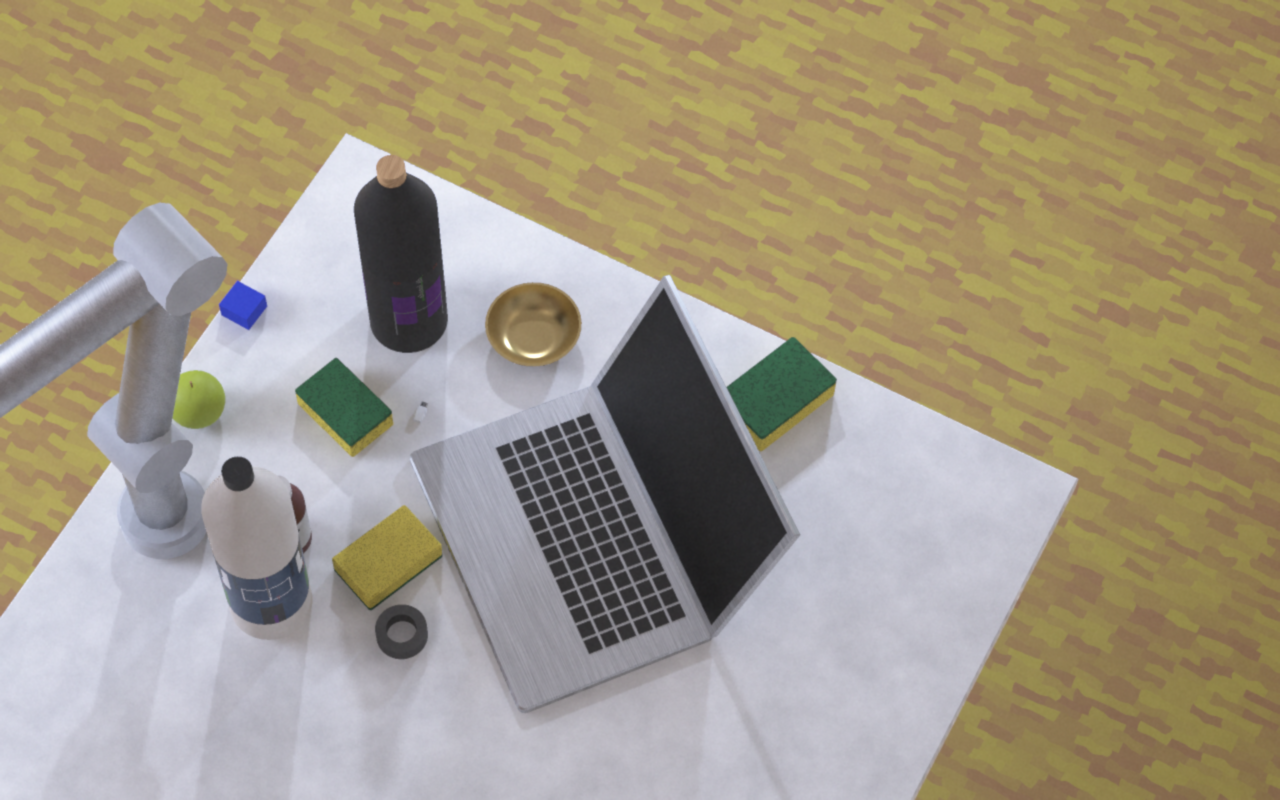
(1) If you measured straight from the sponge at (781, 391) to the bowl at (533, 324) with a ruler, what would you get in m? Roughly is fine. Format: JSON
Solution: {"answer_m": 0.3}
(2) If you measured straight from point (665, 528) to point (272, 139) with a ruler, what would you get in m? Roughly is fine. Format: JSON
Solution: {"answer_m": 1.4}
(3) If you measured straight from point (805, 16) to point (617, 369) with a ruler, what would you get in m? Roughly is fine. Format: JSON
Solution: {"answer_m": 1.4}
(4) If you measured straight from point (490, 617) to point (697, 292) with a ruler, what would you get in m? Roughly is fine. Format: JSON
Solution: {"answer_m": 1.2}
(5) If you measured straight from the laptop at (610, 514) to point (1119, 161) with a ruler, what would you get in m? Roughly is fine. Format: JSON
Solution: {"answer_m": 1.4}
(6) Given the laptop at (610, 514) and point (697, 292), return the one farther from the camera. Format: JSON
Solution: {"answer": "point (697, 292)"}
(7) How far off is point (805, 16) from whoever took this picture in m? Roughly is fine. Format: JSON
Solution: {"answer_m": 4.1}
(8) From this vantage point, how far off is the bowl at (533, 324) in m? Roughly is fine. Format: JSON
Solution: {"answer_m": 3.0}
